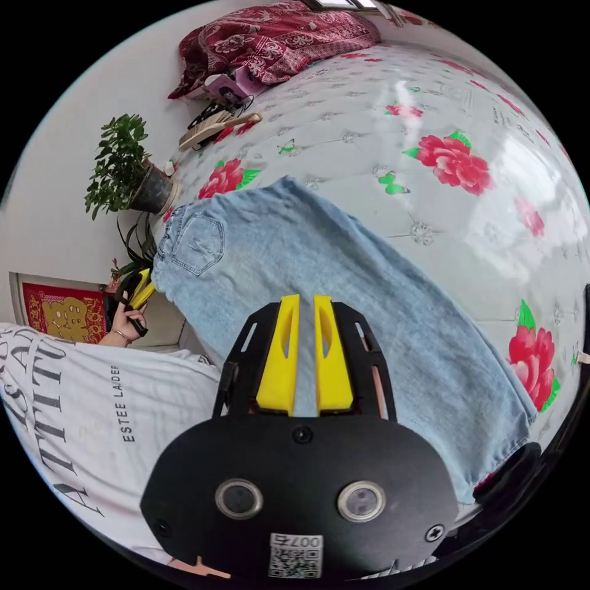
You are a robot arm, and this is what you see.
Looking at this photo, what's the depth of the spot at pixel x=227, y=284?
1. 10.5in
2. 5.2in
1
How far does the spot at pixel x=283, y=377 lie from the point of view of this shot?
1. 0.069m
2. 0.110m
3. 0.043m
1
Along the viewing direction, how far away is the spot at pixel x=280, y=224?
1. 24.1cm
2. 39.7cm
1
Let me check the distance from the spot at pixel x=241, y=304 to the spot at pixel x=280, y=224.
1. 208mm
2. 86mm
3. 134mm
3
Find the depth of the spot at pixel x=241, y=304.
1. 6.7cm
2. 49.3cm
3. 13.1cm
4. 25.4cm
4
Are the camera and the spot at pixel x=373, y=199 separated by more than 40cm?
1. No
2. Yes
1
